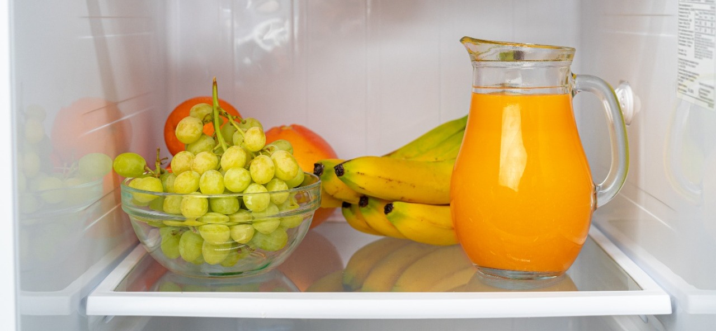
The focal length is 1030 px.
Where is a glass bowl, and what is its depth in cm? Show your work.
Position in the image: (221, 228)
Edges: (135, 231), (310, 224)
Size in the image = sqrt((310 - 135)^2 + (231 - 224)^2) = 175 px
Actual size ≈ 15.5 cm
Distance from the camera = focal length * actual size / size in the image = 1030 * 15.5 / 175 = 91.2 cm
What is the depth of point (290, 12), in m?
1.180
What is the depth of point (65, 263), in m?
0.839
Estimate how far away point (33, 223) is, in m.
0.799
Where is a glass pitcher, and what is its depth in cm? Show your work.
Position in the image: (528, 162)
Edges: (523, 278), (534, 46)
Size in the image = sqrt((534 - 523)^2 + (278 - 46)^2) = 232 px
Actual size ≈ 19.8 cm
Distance from the camera = focal length * actual size / size in the image = 1030 * 19.8 / 232 = 87.9 cm
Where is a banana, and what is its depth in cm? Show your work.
Position in the image: (397, 179)
Edges: (334, 170), (449, 183)
Size in the image = sqrt((449 - 334)^2 + (183 - 170)^2) = 116 px
Actual size ≈ 11.3 cm
Distance from the camera = focal length * actual size / size in the image = 1030 * 11.3 / 116 = 100.3 cm
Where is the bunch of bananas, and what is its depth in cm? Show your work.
Position in the image: (398, 188)
Edges: (322, 206), (451, 173)
Size in the image = sqrt((451 - 322)^2 + (206 - 173)^2) = 133 px
Actual size ≈ 13.2 cm
Distance from the camera = focal length * actual size / size in the image = 1030 * 13.2 / 133 = 102.2 cm
